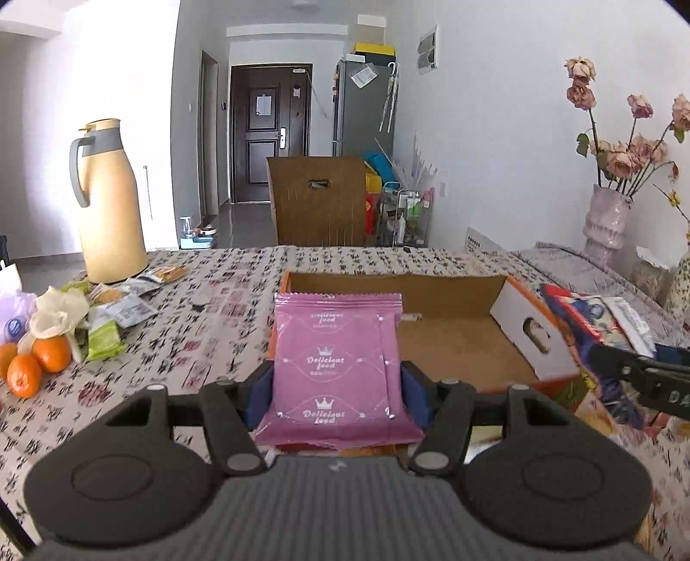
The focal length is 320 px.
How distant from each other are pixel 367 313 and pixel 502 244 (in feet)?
4.63

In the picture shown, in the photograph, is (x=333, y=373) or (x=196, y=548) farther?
(x=333, y=373)

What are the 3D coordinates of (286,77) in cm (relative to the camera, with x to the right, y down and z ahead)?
(-75.1, -303.4, 386.8)

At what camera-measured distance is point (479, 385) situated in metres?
0.33

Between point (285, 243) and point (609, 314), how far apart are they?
1.09 meters

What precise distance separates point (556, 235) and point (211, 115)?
12.641 feet

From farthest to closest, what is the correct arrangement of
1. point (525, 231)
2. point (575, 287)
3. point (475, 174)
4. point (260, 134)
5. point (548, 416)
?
point (260, 134)
point (475, 174)
point (525, 231)
point (575, 287)
point (548, 416)

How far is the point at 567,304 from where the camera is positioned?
198mm

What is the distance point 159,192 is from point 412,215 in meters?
2.06

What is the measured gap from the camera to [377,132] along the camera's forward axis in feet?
9.28

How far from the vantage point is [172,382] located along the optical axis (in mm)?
310

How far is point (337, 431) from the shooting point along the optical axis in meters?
0.11

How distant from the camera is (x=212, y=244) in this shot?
2.82m

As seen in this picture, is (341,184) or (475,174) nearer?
(341,184)

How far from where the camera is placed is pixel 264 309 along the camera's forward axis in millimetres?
461

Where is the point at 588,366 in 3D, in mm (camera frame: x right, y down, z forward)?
(172, 54, 170)

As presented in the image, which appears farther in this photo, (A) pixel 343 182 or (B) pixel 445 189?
(B) pixel 445 189

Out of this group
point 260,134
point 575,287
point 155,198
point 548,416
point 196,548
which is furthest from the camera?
point 260,134

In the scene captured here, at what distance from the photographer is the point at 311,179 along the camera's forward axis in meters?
1.17

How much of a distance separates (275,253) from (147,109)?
95.87 inches

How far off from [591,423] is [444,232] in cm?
180.1

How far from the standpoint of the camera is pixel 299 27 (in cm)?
327.5

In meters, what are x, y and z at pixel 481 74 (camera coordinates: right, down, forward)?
(0.736, -1.113, 1.285)
